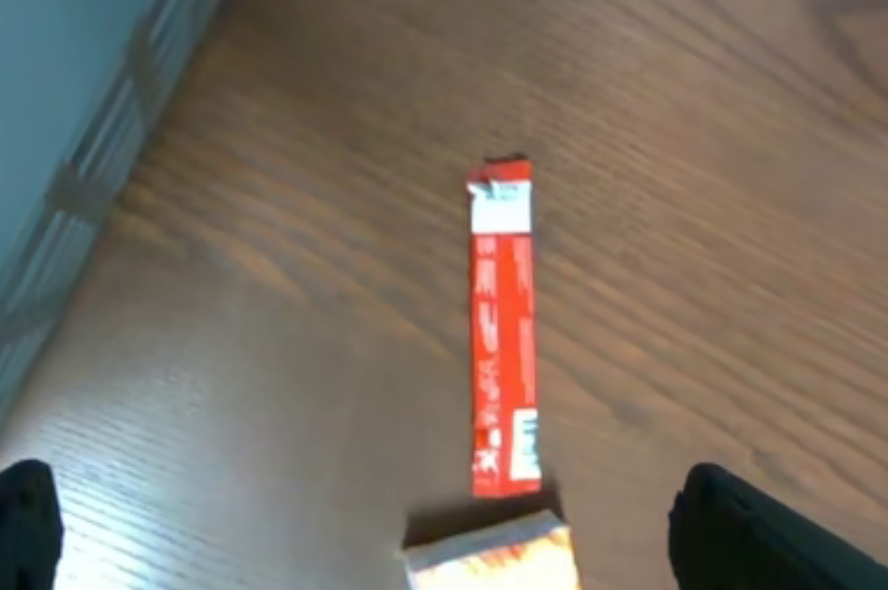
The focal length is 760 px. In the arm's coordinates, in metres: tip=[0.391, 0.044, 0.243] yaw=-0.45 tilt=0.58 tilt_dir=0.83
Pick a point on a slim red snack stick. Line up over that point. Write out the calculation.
Slim red snack stick: pixel (500, 184)
Where the gripper would land: (249, 366)
Error right in the picture ≈ 0.116 m
Error up in the picture ≈ 0.086 m
Picture right, in the arm's axes = (cos(yaw), sin(yaw)) = (cos(-0.45), sin(-0.45)) = (0.900, -0.435)
Picture up, in the arm's axes = (-sin(yaw), cos(yaw)) = (0.435, 0.900)
Move = error right × picture right + error up × picture up = 0.116 × (0.900, -0.435) + 0.086 × (0.435, 0.900) = (0.142, 0.027) m
Goal = tip + move = (0.391, 0.044) + (0.142, 0.027) = (0.533, 0.071) m
Distance to move = √(0.142² + 0.027²) = 0.145 m
Already lined up (within 0.02 m)? 0.145 ≥ 0.02, so no
